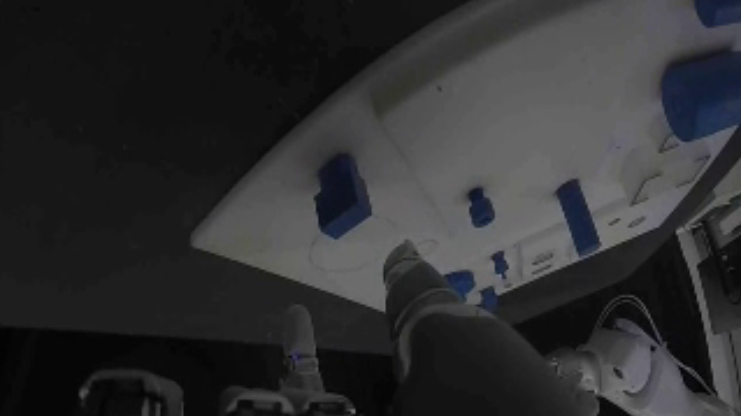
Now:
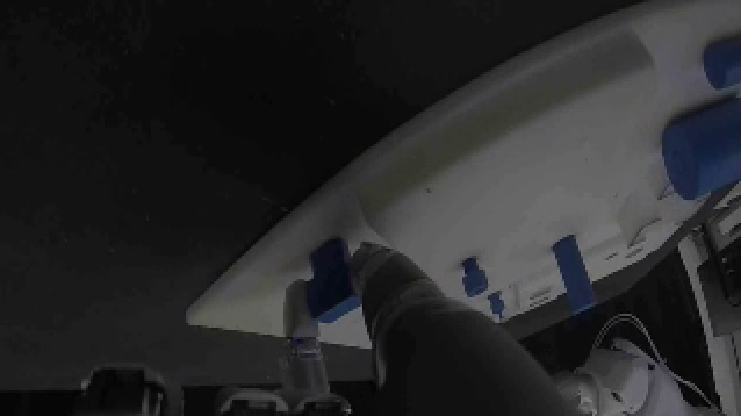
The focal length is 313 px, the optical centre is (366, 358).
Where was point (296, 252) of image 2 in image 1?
[305, 165]
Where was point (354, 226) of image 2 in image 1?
[364, 141]
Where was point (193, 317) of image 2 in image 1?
[198, 239]
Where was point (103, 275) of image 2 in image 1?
[110, 183]
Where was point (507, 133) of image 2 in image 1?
[512, 46]
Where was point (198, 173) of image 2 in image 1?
[216, 70]
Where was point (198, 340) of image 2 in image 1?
[200, 275]
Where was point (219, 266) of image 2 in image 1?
[227, 181]
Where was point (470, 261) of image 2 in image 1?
[477, 191]
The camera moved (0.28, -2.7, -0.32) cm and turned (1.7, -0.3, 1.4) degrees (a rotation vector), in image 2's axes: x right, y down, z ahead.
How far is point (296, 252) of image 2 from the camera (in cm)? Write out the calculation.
Match in image 1: (305, 165)
Lens distortion: too large to triangulate
Estimated depth ≈ 13.7 cm
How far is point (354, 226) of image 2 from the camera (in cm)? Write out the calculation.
Match in image 1: (364, 141)
Lens distortion: too large to triangulate
Estimated depth ≈ 13.1 cm
